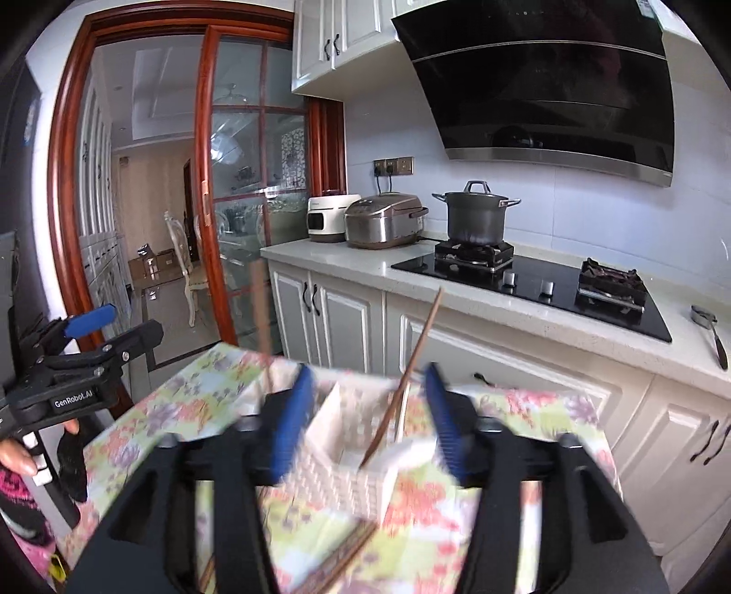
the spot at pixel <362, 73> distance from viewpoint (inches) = 38.8
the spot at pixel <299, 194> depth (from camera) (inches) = 61.8
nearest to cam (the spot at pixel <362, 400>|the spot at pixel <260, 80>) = spot at pixel <362, 400>
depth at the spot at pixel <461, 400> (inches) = 3.8
